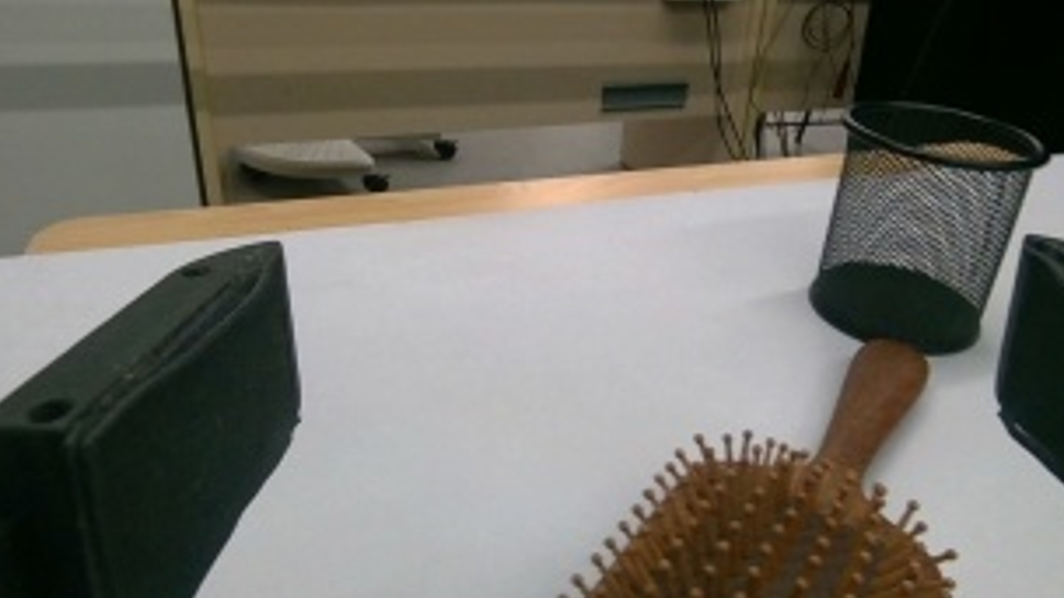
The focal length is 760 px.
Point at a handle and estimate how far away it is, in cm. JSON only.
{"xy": [883, 375], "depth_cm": 30.3}
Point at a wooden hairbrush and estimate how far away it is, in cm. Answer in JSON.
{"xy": [761, 554], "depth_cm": 19.4}
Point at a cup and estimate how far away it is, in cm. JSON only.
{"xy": [939, 162], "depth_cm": 31.7}
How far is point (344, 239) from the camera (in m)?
0.418
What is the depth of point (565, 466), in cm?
26.8
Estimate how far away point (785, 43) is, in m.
1.708
